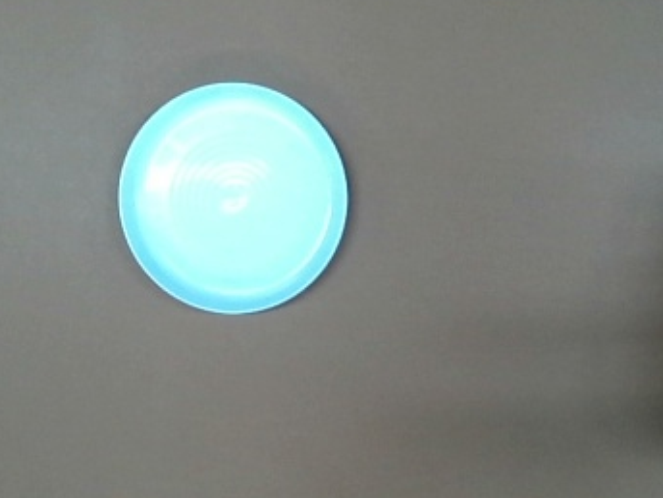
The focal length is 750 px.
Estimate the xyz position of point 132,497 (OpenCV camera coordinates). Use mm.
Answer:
(-172, 214, 633)

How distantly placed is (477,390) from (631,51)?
1.004 ft

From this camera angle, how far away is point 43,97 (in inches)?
24.62

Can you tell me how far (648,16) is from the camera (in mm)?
615

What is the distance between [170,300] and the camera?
62.8 cm

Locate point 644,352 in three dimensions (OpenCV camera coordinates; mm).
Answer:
(264, 87, 622)

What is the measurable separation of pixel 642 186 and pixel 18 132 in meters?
0.52

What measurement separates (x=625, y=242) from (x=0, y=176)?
0.52 meters

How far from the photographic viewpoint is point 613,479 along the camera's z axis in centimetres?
62.6

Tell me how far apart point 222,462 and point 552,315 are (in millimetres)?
306

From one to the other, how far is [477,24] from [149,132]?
0.28 meters

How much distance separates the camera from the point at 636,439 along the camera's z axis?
2.048ft

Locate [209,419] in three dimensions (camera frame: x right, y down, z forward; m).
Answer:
(-0.104, 0.146, 0.630)

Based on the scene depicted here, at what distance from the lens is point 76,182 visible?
2.057ft

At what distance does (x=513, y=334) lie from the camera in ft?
2.05

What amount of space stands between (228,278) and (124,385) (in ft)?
0.42

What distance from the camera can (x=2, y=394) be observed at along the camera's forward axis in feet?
2.08

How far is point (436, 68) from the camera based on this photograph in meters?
0.62
